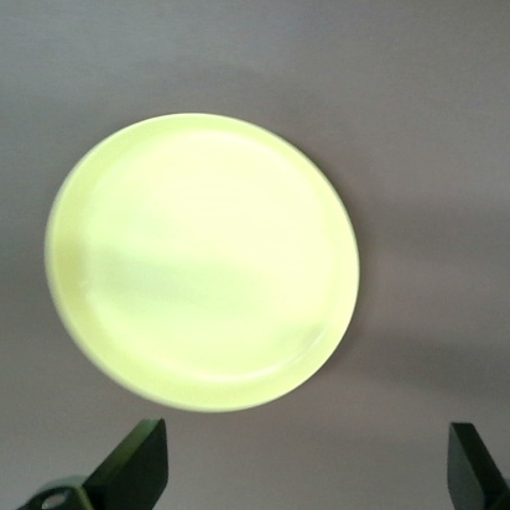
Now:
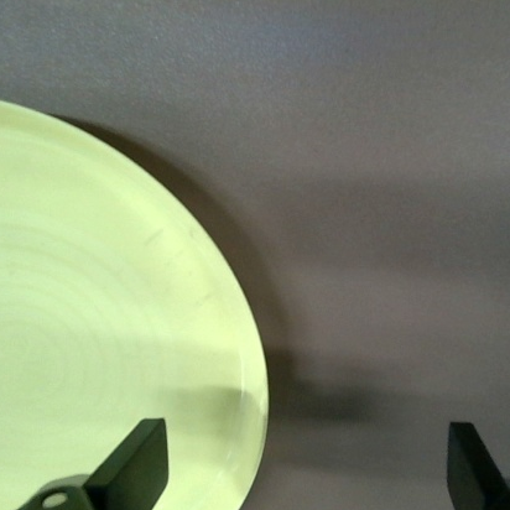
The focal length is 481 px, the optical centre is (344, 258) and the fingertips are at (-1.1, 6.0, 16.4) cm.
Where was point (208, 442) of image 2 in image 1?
[298, 343]
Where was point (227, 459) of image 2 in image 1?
[305, 353]
